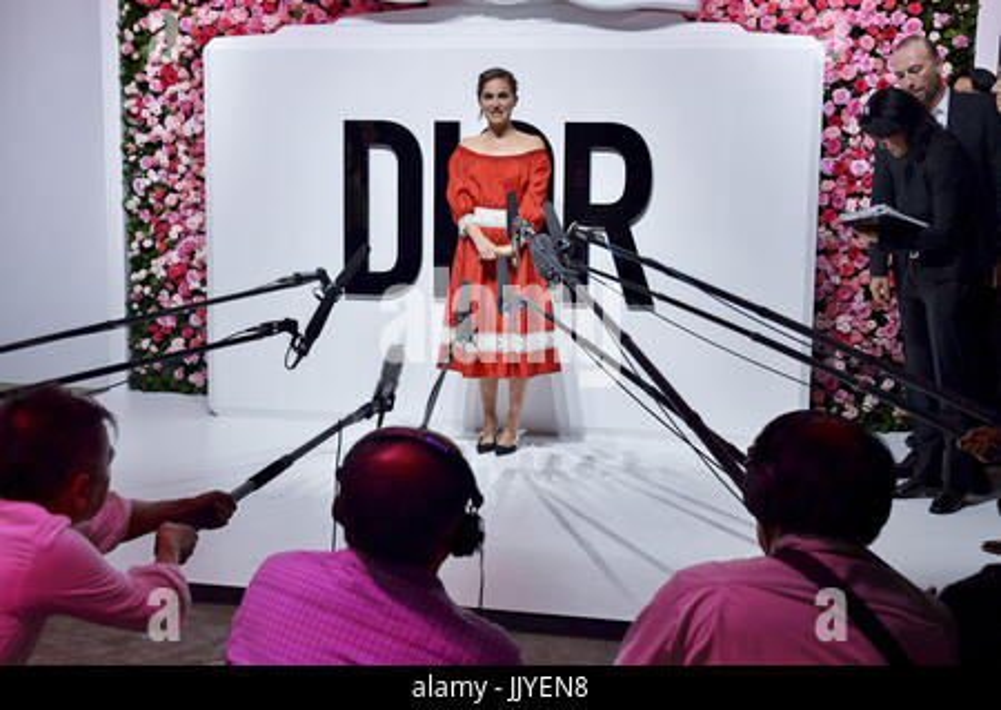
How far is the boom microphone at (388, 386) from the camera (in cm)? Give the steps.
Edge pixels: (399, 344), (377, 428)
Physical span across the line of sight ≈ 19.9 cm
Span in the image = √((399 − 377)² + (428 − 344)²) = 87 px
Focal length ≈ 1010 px
Depth = focal length × physical span ÷ span in the image = 1010 × 19.9 ÷ 87 = 231.0 cm
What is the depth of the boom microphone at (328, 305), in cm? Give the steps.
Edge pixels: (366, 243), (285, 366)
Physical span across the line of sight ≈ 33.3 cm
Span in the image = √((366 − 285)² + (366 − 243)²) = 147 px
Depth = focal length × physical span ÷ span in the image = 1010 × 33.3 ÷ 147 = 228.8 cm
